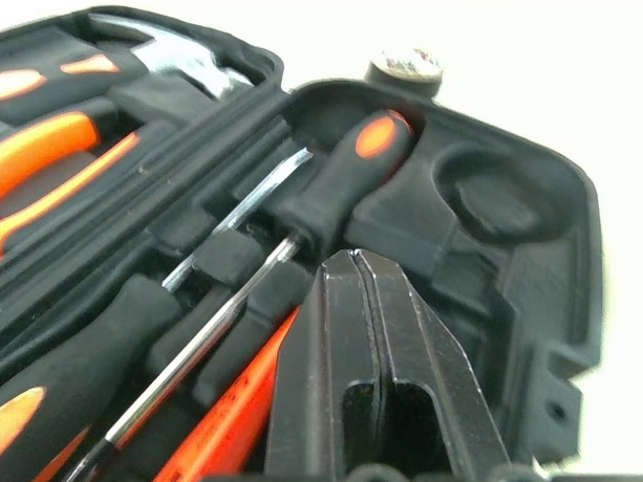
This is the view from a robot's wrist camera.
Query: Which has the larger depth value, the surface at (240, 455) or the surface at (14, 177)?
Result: the surface at (14, 177)
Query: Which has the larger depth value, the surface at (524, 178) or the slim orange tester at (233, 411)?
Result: the surface at (524, 178)
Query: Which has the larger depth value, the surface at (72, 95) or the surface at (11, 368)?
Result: the surface at (72, 95)
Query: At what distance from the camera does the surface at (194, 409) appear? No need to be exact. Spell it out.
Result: one hundred millimetres
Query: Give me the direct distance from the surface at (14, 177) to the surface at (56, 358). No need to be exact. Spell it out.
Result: seventy-two millimetres
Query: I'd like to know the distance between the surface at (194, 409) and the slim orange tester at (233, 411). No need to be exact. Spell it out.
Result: fifteen millimetres
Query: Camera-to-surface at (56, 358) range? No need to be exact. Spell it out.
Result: ninety-four millimetres
